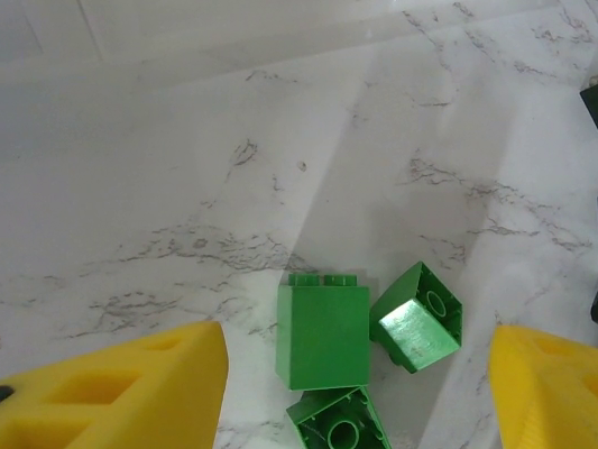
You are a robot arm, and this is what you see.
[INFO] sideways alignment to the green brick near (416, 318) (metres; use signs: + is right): +0.024
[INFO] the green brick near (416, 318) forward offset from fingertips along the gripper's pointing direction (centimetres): 7.0
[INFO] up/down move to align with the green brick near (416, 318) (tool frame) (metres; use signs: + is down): +0.058
